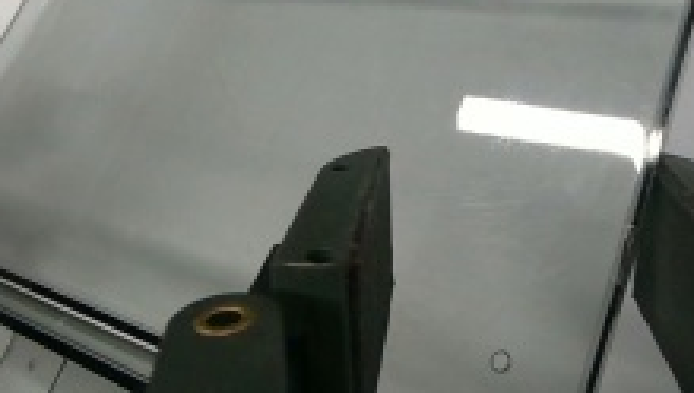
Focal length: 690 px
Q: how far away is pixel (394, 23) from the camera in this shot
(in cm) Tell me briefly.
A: Along the camera's viewing axis, pixel (394, 23) is 19.0 cm out.
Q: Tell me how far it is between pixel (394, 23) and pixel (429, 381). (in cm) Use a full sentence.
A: A string stretched from pixel (394, 23) to pixel (429, 381) would measure 10.1 cm.
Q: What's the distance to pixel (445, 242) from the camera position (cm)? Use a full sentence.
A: The distance from the camera to pixel (445, 242) comes out to 15.3 cm.
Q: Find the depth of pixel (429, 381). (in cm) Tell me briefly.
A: The depth of pixel (429, 381) is 13.4 cm.
